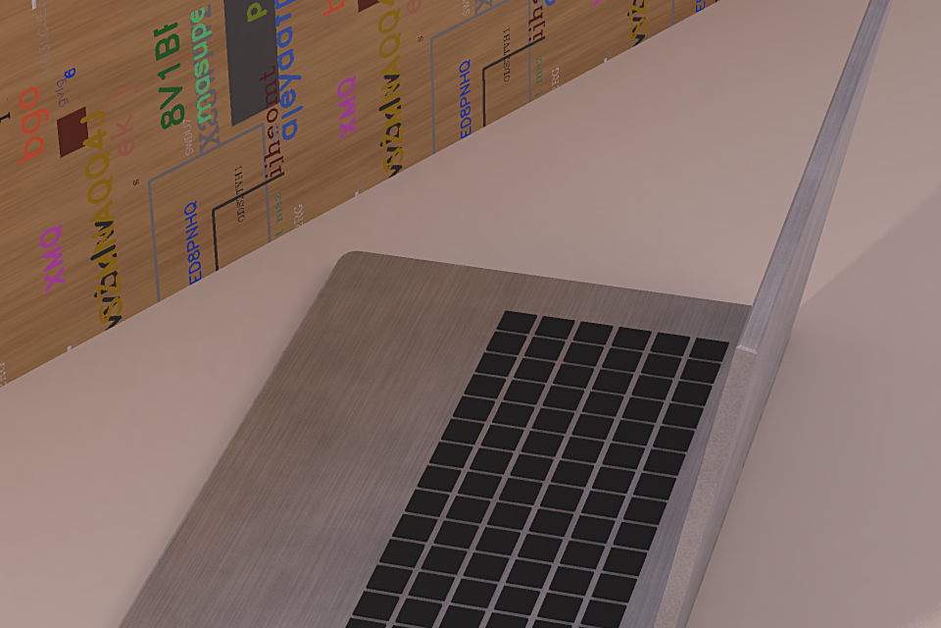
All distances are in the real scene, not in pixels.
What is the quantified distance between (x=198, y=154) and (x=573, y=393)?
0.229 metres

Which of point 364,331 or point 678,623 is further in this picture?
point 364,331

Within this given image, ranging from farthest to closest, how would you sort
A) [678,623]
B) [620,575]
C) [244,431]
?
1. [244,431]
2. [620,575]
3. [678,623]

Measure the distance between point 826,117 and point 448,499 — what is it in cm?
25.7

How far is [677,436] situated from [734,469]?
0.379ft

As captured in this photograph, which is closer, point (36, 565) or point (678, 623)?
point (678, 623)

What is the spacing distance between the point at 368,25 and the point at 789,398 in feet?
0.987

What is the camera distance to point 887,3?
1353 mm

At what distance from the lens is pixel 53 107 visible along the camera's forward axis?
145.0cm

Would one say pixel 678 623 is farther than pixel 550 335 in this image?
No

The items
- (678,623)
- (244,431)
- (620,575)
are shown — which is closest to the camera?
(678,623)

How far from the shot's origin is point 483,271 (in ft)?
5.090

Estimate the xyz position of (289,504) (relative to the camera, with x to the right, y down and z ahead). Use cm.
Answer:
(-8.1, 8.5, 139.0)

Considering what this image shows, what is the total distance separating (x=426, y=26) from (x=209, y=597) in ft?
1.343

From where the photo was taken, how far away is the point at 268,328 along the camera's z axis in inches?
60.36

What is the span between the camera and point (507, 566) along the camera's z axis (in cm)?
135.0

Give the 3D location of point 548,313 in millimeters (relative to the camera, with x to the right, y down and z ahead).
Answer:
(38, 0, 1518)

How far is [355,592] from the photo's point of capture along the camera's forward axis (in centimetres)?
133.7

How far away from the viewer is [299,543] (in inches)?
53.81

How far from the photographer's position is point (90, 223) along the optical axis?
149.7 cm

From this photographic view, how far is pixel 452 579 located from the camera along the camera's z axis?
1342mm

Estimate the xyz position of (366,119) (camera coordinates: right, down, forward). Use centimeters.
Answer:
(-5.4, -10.1, 162.1)

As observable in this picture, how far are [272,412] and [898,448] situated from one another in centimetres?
29.0
